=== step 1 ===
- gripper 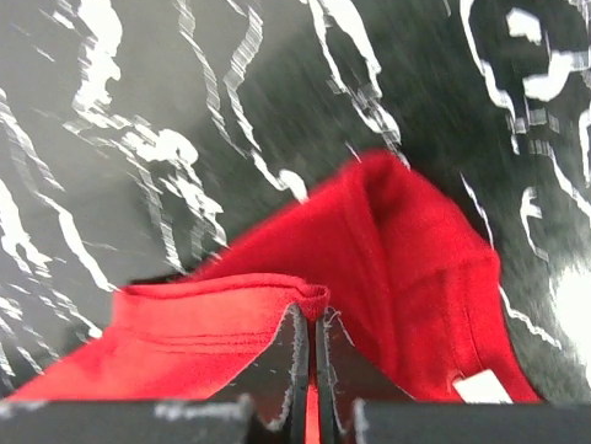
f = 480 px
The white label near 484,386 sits twenty centimetres from the camera.
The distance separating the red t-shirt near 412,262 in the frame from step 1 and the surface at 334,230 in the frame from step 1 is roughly three centimetres.
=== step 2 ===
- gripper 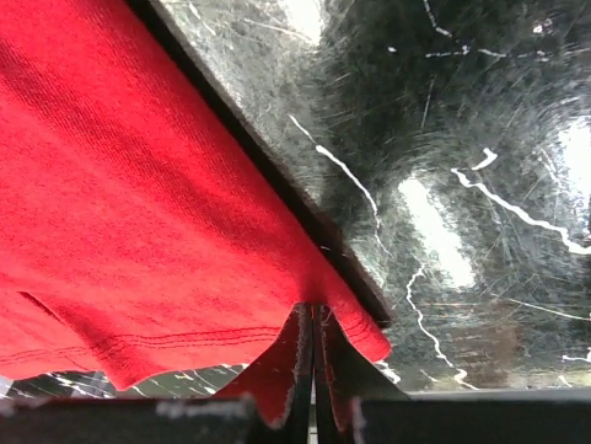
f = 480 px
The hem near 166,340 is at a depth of twenty centimetres.
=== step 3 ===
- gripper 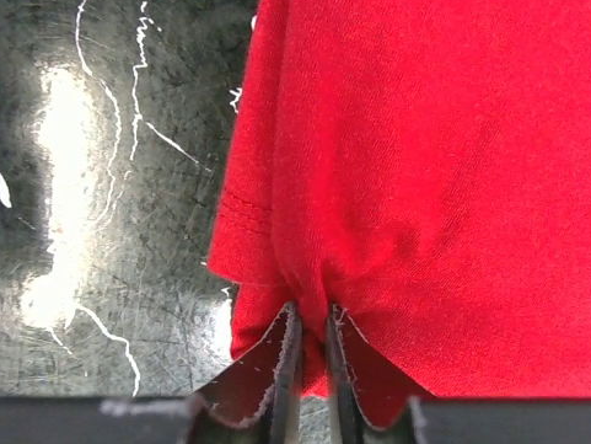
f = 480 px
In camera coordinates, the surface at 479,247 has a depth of fourteen centimetres.
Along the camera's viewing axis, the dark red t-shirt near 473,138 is thirteen centimetres out.
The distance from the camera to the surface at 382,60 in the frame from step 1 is nineteen centimetres.
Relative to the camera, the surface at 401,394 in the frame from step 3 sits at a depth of eight centimetres.
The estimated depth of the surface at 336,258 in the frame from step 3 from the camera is fourteen centimetres.
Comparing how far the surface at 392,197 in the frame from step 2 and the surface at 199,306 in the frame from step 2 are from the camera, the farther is the surface at 199,306 in the frame from step 2.
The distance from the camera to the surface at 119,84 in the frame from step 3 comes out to fourteen centimetres.
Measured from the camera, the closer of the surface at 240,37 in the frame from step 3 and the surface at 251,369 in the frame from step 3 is the surface at 251,369 in the frame from step 3.
